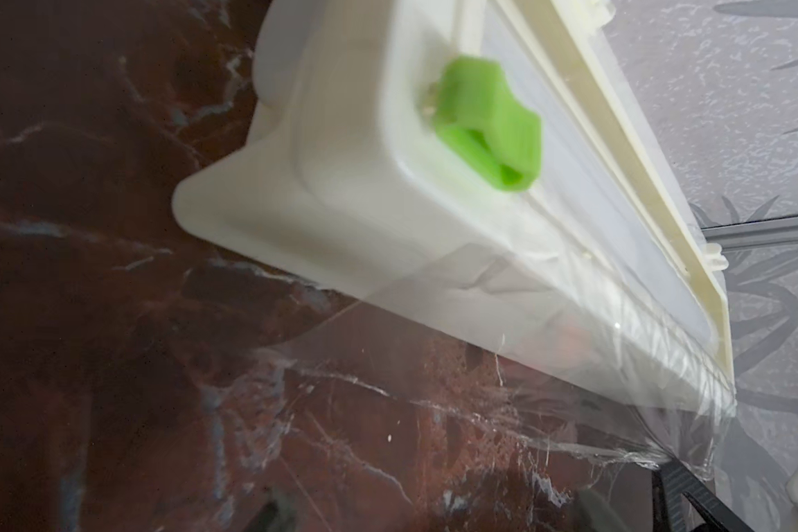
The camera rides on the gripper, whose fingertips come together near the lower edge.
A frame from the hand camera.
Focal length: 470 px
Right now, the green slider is 7.3 cm from the gripper tips.
